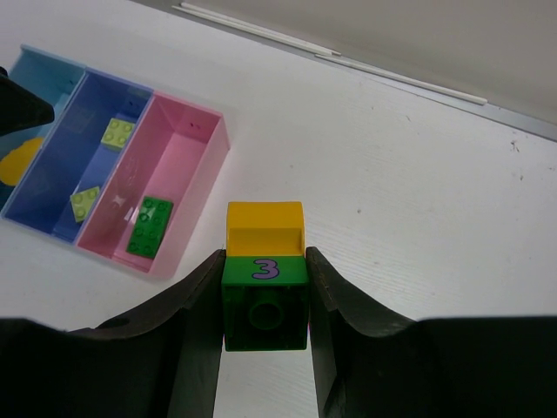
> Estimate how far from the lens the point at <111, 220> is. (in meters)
0.342 m
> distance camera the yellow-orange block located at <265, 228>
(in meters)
0.139 m
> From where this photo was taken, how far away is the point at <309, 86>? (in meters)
0.428 m
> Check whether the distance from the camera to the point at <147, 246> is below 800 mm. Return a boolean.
True
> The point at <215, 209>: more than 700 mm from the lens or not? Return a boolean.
False
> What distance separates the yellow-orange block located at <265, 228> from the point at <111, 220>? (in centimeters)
26.0 cm
